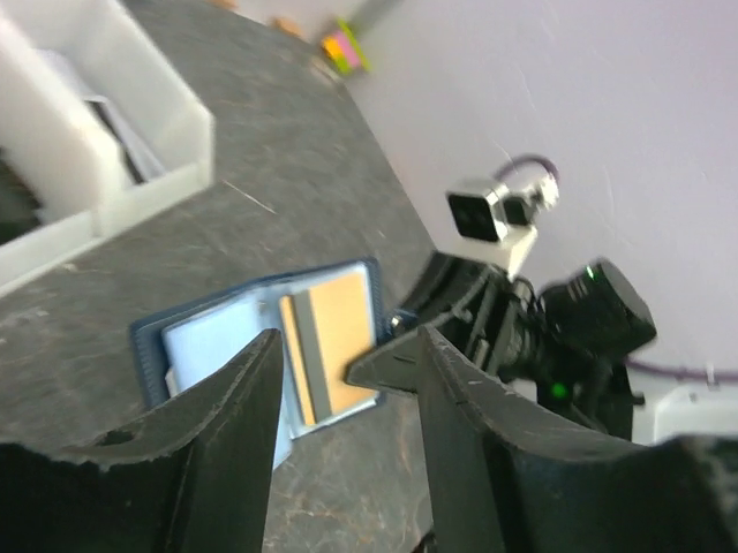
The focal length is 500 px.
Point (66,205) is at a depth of 0.338 m.
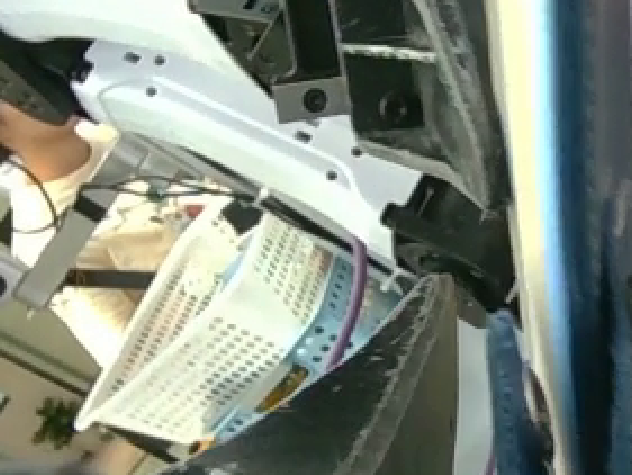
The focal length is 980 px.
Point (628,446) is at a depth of 0.104 m.
